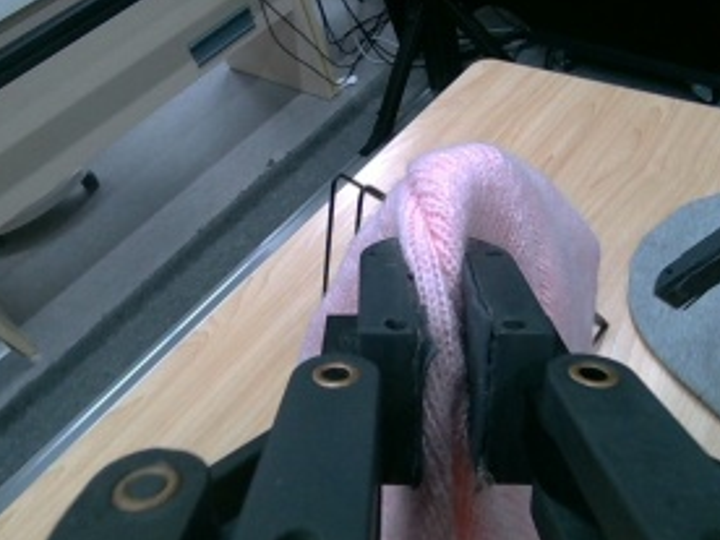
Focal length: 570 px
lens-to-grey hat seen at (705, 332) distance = 16.7 inches
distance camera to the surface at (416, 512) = 3.5 inches
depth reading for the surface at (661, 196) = 20.5 inches
